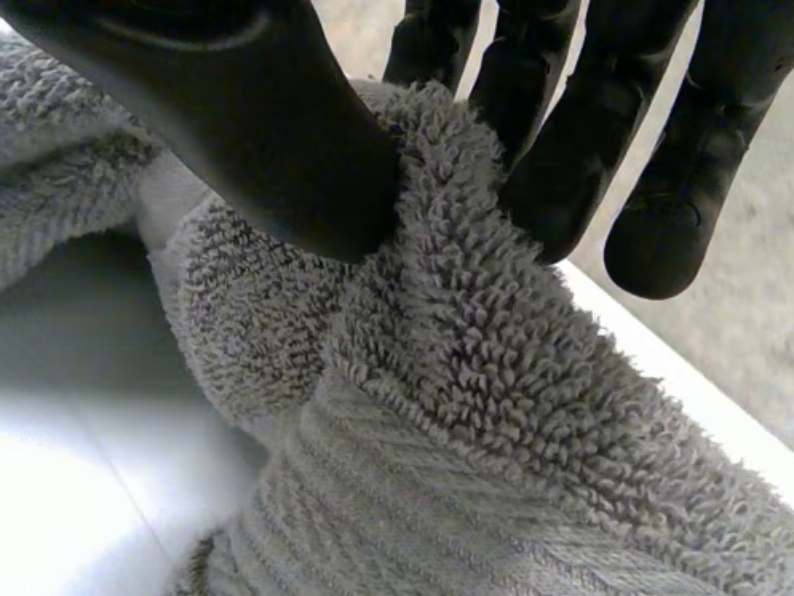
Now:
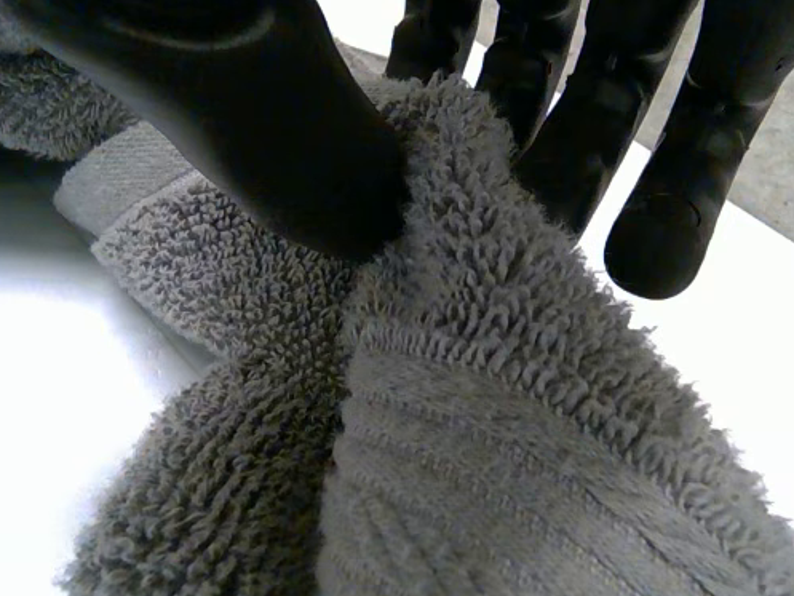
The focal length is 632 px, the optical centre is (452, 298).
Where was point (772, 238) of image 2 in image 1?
[741, 423]
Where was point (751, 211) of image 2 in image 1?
[723, 389]
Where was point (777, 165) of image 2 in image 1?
[750, 351]
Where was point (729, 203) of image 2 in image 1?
[703, 381]
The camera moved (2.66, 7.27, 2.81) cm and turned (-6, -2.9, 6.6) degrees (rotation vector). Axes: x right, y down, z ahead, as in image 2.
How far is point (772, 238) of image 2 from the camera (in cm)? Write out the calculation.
Same point in image 1: (741, 423)
Lens distortion: small
With the camera's turn undone = (741, 423) rotated by (6, 2.9, -6.6) degrees = (786, 322)
Parallax in y = 322 - 238 = 84 px
Pixels from centre = 322 - 298 = 24 px
Depth = (focal length * move down - pixels from centre * move ahead) / parallax = (632 * 7.27 - 24 * 2.81) / 84 = (4594.64 - 67.44) / 84 = 4527.2 / 84 = 53.9 cm
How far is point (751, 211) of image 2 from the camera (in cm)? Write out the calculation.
Same point in image 1: (723, 389)
Lens distortion: small
With the camera's turn undone = (723, 389) rotated by (6, 2.9, -6.6) degrees = (765, 290)
Parallax in y = 290 - 211 = 79 px
Pixels from centre = 290 - 298 = -8 px
Depth = (focal length * move down - pixels from centre * move ahead) / parallax = (632 * 7.27 - (-8) * 2.81) / 79 = (4594.64 - (-22.48)) / 79 = 4617.12 / 79 = 58.4 cm
